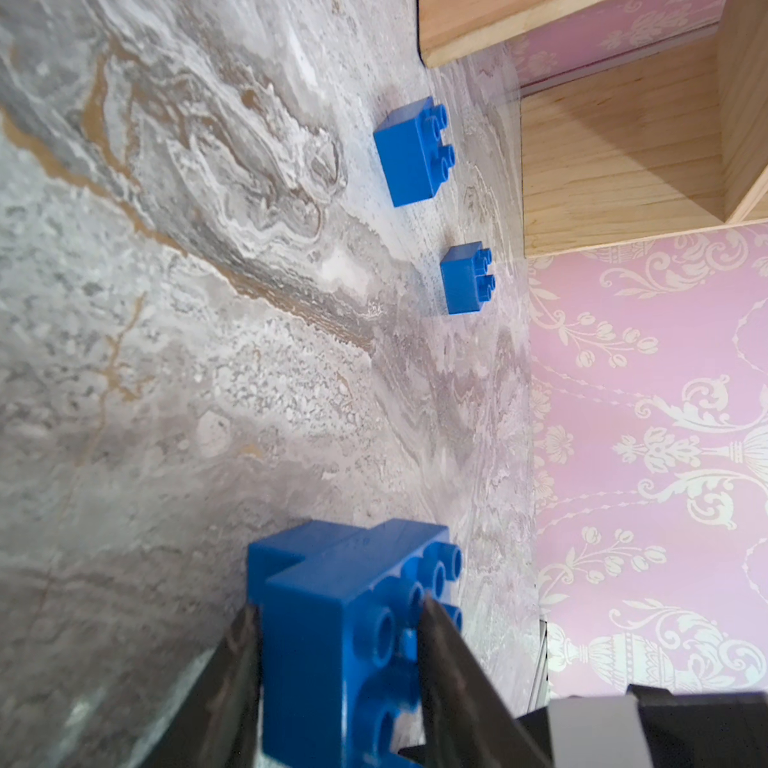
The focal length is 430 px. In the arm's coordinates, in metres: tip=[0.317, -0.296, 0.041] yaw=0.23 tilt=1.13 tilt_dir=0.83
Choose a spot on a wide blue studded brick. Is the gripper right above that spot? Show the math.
Wide blue studded brick: pixel (340, 582)
Spot straight below the gripper: (342, 621)
Offset right in the picture ≈ -0.008 m
Offset up in the picture ≈ 0.011 m
Picture right, in the arm's axes = (cos(yaw), sin(yaw)) = (cos(0.23), sin(0.23)) = (0.974, 0.228)
Picture up, in the arm's axes = (-sin(yaw), cos(yaw)) = (-0.228, 0.974)
Move = offset right × picture right + offset up × picture up = -0.008 × (0.974, 0.228) + 0.011 × (-0.228, 0.974) = (-0.010, 0.009) m
Target = tip + move = (0.317, -0.296) + (-0.010, 0.009) = (0.307, -0.287) m
Distance to move = √((-0.010)² + 0.009²) = 0.013 m
Lined up (within 0.02 m)? 0.013 < 0.02, so yes
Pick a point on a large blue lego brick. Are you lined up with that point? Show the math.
Large blue lego brick: pixel (416, 161)
Spot straight below the gripper: (342, 621)
Offset right in the picture ≈ 0.086 m
Offset up in the picture ≈ 0.142 m
Picture right, in the arm's axes = (cos(yaw), sin(yaw)) = (cos(0.23), sin(0.23)) = (0.974, 0.228)
Picture up, in the arm's axes = (-sin(yaw), cos(yaw)) = (-0.228, 0.974)
Move = offset right × picture right + offset up × picture up = 0.086 × (0.974, 0.228) + 0.142 × (-0.228, 0.974) = (0.051, 0.158) m
Target = tip + move = (0.317, -0.296) + (0.051, 0.158) = (0.368, -0.138) m
Distance to move = √(0.051² + 0.158²) = 0.166 m
Lined up (within 0.02 m)? 0.166 ≥ 0.02, so no
